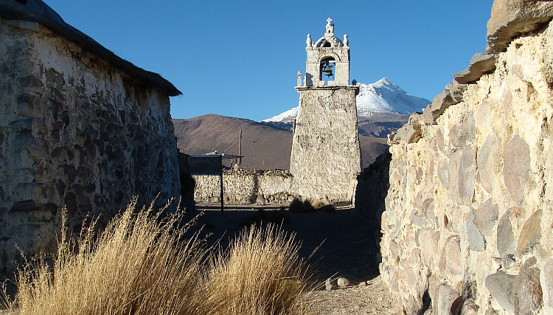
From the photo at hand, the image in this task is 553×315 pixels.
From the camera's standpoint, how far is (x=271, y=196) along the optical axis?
23.4m

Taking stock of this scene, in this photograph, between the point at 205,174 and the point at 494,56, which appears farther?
the point at 205,174

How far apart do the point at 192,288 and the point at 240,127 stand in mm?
70837

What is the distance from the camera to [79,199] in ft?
16.0

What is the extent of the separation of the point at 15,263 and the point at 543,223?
415 cm

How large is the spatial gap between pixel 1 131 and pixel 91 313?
8.44ft

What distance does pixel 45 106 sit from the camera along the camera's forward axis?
4.43 meters

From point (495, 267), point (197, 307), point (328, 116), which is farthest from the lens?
point (328, 116)

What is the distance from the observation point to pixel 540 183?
165 centimetres

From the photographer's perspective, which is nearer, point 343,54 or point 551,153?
point 551,153

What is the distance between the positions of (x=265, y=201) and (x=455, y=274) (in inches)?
821

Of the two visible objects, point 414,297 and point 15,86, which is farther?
point 15,86

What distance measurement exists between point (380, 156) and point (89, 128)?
513 centimetres

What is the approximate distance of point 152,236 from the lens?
282 centimetres

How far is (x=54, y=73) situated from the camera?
15.2 feet

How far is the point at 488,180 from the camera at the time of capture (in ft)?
7.09

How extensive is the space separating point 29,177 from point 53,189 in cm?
29

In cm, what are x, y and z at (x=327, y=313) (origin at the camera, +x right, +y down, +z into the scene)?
(46, 142, 412)

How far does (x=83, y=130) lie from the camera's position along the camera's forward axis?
511cm

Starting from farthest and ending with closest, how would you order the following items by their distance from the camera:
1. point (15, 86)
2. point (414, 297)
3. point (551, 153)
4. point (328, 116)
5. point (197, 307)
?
point (328, 116), point (15, 86), point (414, 297), point (197, 307), point (551, 153)

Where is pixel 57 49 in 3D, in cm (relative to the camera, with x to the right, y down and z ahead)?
(-227, -112, 471)

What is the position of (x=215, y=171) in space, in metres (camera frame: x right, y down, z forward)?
(-3.13, 0.72, 23.38)

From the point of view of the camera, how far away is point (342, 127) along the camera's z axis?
74.0 feet
